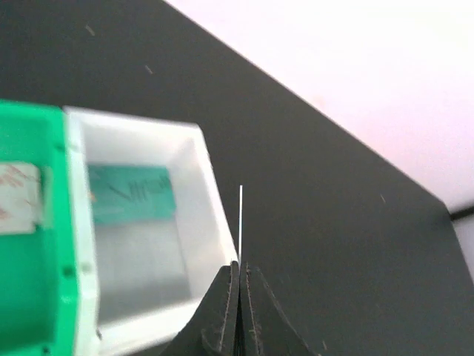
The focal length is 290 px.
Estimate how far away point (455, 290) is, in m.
0.60
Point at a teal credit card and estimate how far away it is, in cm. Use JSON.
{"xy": [127, 194], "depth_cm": 28.7}
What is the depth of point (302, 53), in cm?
56.2
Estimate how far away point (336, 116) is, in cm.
66.2
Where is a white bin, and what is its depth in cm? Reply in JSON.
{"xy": [155, 267], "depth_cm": 28.2}
